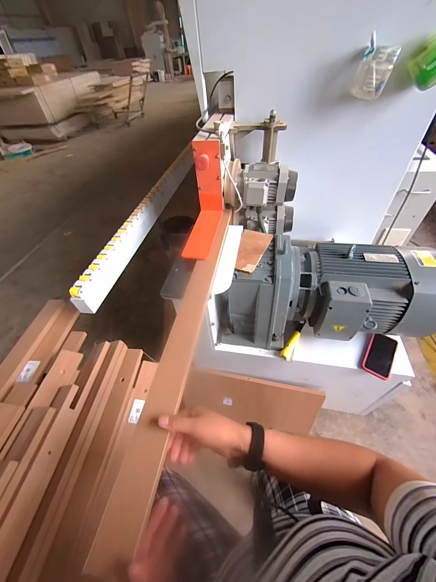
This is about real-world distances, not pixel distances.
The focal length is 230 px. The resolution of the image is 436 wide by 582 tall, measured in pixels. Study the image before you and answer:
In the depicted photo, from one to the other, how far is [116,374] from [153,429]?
0.343 metres

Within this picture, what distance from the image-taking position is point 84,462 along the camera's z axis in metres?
0.529

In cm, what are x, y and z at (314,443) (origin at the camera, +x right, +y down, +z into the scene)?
(14.7, 23.3, 35.4)

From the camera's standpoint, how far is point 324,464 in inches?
13.30

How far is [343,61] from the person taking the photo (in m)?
0.682

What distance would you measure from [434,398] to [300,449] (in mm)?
1317

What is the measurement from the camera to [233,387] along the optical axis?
95.1 centimetres

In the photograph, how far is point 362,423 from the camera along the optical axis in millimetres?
1123

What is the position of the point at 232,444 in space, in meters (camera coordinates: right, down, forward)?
(0.023, 0.237, 0.359)

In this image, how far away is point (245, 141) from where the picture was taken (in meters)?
0.898

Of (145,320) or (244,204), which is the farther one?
(145,320)

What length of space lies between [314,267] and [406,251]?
0.260 meters

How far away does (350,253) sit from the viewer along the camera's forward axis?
2.150ft

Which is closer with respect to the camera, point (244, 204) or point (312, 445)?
point (312, 445)

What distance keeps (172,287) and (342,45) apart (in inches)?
33.09

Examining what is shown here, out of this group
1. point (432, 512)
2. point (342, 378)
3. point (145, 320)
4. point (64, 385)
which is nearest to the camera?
point (432, 512)

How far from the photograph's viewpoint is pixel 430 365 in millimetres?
1316

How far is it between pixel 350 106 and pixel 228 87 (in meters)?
0.419

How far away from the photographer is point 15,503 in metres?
0.445

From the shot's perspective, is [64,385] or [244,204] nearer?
[64,385]

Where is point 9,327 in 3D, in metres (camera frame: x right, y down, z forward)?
(-1.479, 0.257, 1.652)

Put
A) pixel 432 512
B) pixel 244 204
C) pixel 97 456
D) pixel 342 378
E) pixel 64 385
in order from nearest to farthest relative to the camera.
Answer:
pixel 432 512, pixel 97 456, pixel 64 385, pixel 244 204, pixel 342 378

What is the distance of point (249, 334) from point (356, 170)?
79.3 cm
